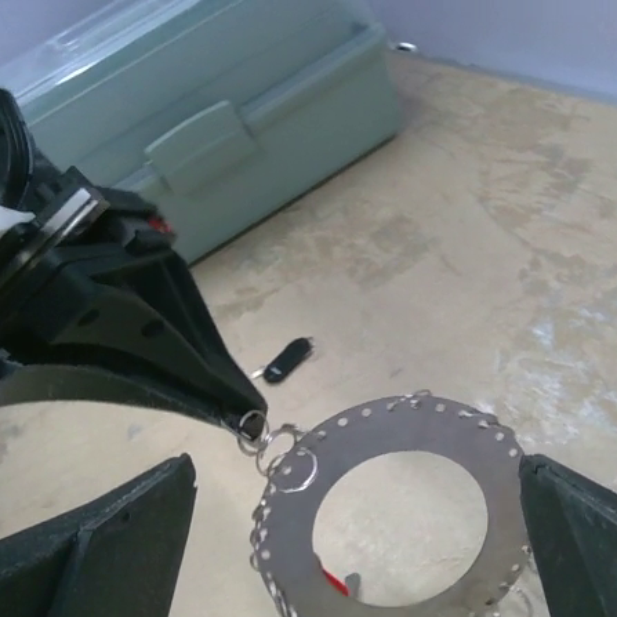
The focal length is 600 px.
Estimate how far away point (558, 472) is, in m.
0.12
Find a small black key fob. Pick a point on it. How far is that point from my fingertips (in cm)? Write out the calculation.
Where the fingertips would meet: at (356, 445), depth ≈ 14.8 cm
Small black key fob: at (290, 358), depth ≈ 48.9 cm
Forward = object depth - fingertip depth = 48.9 - 14.8 = 34.1 cm
Right of the fingertips ≈ -5.8 cm
Down from the fingertips ≈ -1.1 cm
Total distance = sqrt(forward^2 + right^2 + down^2) = sqrt(34.1^2 + (-5.8)^2 + (-1.1)^2) = 34.6 cm
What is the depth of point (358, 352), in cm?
46.9
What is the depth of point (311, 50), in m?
0.57
